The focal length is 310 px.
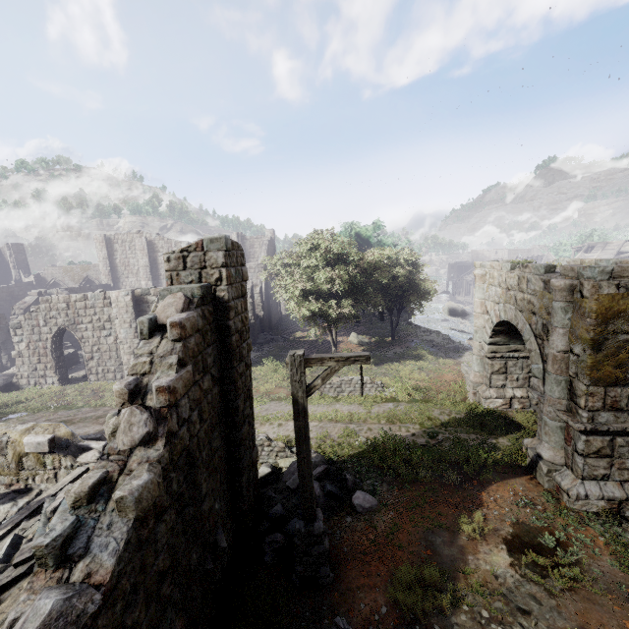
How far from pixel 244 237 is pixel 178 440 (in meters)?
45.6

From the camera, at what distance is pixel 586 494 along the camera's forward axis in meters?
7.68

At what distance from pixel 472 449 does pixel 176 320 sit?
9418mm

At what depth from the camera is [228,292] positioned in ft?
21.6

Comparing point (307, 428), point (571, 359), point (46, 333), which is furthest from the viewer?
point (46, 333)

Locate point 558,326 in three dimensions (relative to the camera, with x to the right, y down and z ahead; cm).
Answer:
(626, 31, 806)

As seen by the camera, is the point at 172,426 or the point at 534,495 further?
the point at 534,495

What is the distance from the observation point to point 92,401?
1742 centimetres

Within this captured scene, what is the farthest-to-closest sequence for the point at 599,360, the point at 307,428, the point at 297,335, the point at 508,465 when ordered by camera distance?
the point at 297,335 → the point at 508,465 → the point at 599,360 → the point at 307,428

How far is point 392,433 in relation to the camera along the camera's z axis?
11.6 m

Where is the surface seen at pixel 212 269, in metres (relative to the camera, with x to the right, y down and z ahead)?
(-2.10, -0.92, 6.49)

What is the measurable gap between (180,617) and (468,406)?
12078mm

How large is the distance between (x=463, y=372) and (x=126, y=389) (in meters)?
17.9

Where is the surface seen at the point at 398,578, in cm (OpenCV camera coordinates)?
(166, 521, 621)

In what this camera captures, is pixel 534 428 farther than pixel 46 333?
No

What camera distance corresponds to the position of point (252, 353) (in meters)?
25.7

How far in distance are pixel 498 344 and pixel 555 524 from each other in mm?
6892

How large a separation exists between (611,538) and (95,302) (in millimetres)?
24439

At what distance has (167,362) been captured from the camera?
484 cm

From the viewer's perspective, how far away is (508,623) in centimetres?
536

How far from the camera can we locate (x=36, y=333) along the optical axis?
19953 millimetres

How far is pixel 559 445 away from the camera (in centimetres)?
841

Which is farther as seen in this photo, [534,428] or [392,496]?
[534,428]
